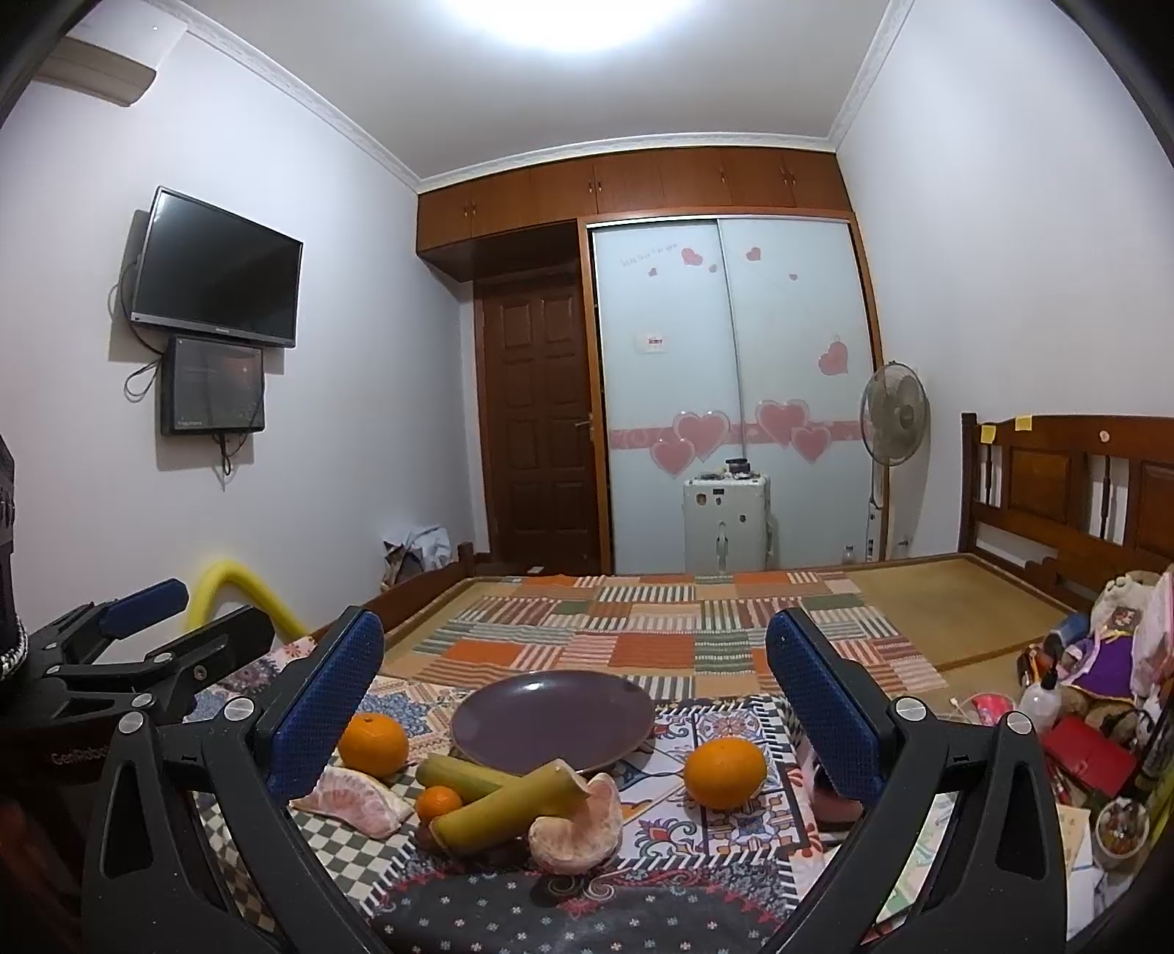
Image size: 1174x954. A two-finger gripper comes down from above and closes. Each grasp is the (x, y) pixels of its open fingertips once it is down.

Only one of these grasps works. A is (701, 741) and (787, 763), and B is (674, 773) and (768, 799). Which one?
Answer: B

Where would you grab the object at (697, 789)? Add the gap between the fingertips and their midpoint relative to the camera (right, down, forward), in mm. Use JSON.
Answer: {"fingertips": [[668, 779], [779, 783]], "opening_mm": 85, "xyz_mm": [113, 222, 274]}

